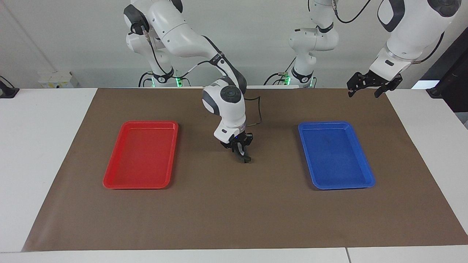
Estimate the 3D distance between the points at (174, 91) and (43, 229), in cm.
78.9
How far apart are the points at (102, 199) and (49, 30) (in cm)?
141.6
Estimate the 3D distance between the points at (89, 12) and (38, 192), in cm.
120.6
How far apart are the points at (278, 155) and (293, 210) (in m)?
0.241
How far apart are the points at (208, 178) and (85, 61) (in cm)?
155.6
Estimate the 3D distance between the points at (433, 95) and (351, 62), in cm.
77.2
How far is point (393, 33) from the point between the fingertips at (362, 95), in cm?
24.4
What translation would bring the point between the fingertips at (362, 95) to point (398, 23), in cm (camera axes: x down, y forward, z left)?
-14.2, -22.5, 4.1
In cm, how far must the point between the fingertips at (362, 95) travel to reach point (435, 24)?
31.1
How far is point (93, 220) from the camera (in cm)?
83.0
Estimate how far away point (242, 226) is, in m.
0.830
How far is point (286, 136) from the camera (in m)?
1.070
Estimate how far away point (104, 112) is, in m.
1.125
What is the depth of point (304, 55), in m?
1.187
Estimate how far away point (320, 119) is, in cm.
111.9
